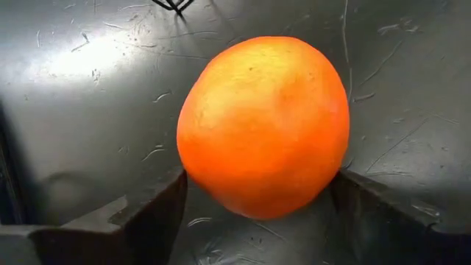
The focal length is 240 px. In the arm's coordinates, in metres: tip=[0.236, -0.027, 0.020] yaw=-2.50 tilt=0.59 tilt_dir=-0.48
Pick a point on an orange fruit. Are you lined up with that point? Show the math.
Orange fruit: at (263, 124)
Spot straight below the gripper: (259, 176)
Offset right in the image ≈ 0.008 m
Offset up in the image ≈ 0.018 m
Image right, in the arm's axes = (cos(yaw), sin(yaw)) = (cos(-2.50), sin(-2.50)) = (-0.801, -0.598)
Image up, in the arm's axes = (-sin(yaw), cos(yaw)) = (0.598, -0.801)
Move = offset right × image right + offset up × image up = 0.008 × (-0.801, -0.598) + 0.018 × (0.598, -0.801) = (0.004, -0.019) m
New position = tip + move = (0.236, -0.027) + (0.004, -0.019) = (0.240, -0.046) m
Distance to move = √(0.004² + (-0.019)²) = 0.019 m
Lined up (within 0.02 m)? 0.019 < 0.02, so yes
